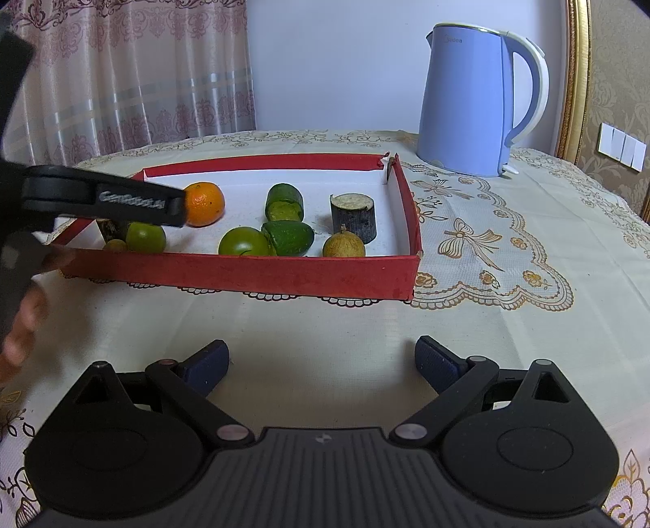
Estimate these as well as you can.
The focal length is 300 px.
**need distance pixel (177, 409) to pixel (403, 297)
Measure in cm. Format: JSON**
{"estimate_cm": 14.9}

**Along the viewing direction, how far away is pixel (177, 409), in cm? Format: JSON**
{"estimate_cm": 6.5}

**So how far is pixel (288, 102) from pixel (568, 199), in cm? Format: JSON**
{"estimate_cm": 110.8}

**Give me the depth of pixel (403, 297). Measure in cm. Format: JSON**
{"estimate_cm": 18.4}

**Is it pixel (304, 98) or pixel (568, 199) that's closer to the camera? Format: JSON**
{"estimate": "pixel (568, 199)"}

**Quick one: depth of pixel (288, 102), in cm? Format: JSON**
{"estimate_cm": 112.6}

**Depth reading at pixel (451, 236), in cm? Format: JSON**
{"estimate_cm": 24.7}

